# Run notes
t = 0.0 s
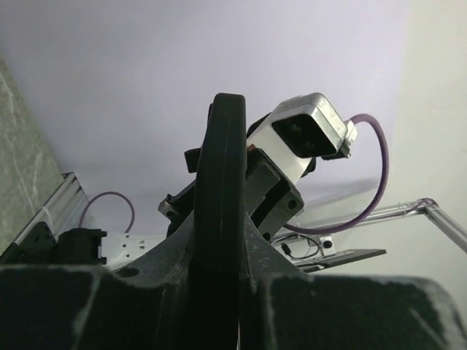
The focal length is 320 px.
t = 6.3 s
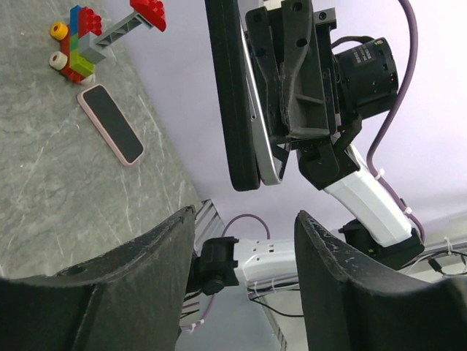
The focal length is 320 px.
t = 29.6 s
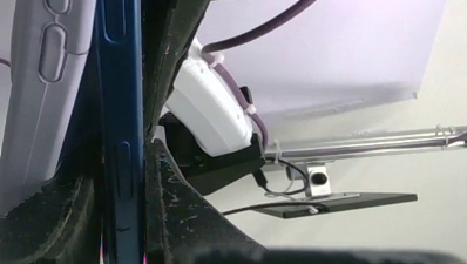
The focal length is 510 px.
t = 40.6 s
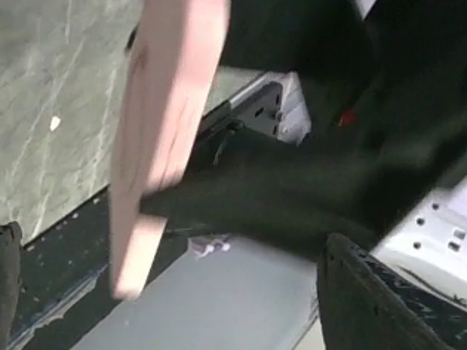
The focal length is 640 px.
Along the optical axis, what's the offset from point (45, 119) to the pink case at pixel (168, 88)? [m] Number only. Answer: -0.196
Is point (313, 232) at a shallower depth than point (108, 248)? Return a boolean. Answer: True
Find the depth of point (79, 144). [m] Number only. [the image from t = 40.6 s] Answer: 0.418
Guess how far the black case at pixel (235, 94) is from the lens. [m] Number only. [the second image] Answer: 0.127
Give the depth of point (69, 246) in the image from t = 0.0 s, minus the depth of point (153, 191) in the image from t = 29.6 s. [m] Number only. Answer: 0.409
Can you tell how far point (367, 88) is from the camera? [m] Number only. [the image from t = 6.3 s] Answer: 0.298
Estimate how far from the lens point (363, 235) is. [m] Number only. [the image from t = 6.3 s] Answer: 0.495
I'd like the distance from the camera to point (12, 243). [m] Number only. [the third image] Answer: 0.070
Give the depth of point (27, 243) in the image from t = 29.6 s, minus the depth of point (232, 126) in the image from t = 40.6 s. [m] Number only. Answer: -0.501
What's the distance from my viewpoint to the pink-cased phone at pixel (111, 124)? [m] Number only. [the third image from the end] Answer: 0.597
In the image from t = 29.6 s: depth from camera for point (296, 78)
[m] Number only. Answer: 0.959
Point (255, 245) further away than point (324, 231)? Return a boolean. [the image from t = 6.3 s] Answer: True
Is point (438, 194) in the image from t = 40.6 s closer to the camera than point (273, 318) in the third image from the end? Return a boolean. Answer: True
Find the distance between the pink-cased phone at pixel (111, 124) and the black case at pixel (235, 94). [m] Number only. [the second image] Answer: 0.524
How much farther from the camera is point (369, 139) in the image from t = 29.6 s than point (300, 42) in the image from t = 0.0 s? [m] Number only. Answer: 0.253
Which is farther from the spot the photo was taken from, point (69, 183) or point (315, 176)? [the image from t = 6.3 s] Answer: point (69, 183)
